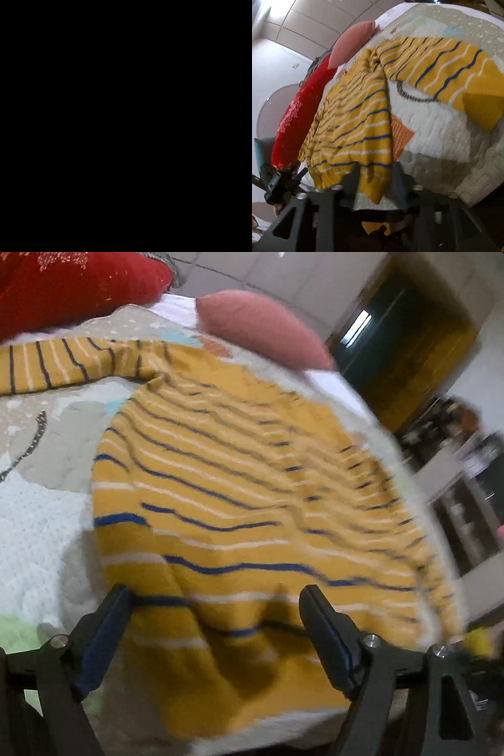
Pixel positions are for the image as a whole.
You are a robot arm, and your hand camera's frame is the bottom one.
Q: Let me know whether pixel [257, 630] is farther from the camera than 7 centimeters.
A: Yes
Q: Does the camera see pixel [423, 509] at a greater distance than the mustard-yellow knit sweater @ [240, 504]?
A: Yes
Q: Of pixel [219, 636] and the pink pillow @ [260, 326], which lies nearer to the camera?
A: That's pixel [219, 636].
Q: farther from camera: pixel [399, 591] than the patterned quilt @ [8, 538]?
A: Yes
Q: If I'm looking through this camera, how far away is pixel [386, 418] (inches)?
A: It's roughly 97.8 inches from the lens.
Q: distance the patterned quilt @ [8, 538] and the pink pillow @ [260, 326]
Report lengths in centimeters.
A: 66.0 centimeters
